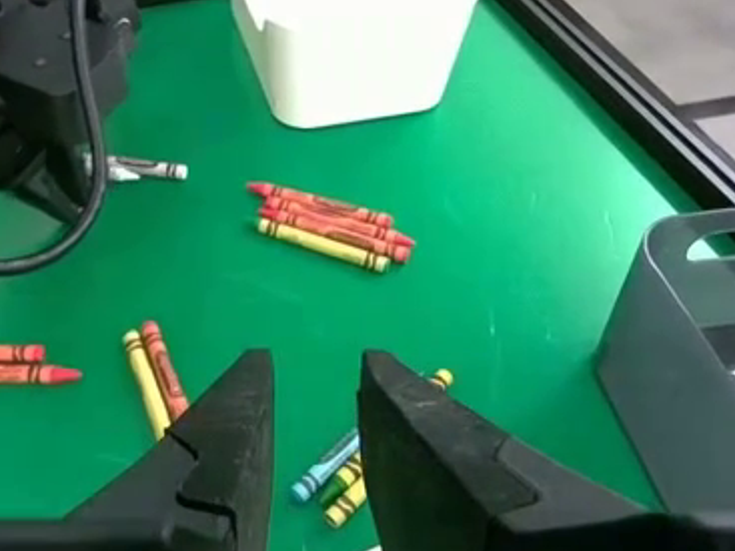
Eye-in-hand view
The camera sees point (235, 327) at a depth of 13 in.
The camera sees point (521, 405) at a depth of 13 in.
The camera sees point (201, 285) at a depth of 14 in.
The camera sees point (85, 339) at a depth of 13 in.
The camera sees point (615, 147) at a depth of 18 in.
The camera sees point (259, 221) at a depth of 15 in.
